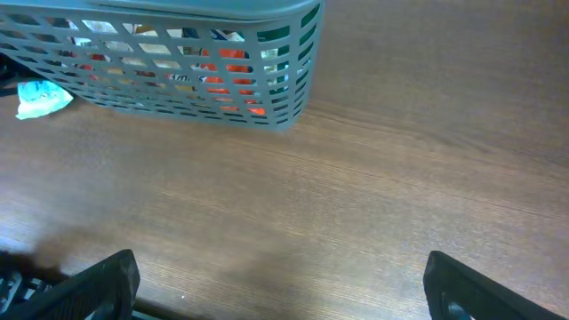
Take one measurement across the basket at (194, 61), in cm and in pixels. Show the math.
Real span ≈ 33.1 cm
Edge pixels: (24, 64), (314, 64)
Span in the image = 314 - 24 = 290 px
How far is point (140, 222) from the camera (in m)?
0.42
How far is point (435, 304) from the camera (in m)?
0.09
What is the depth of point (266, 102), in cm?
33.2
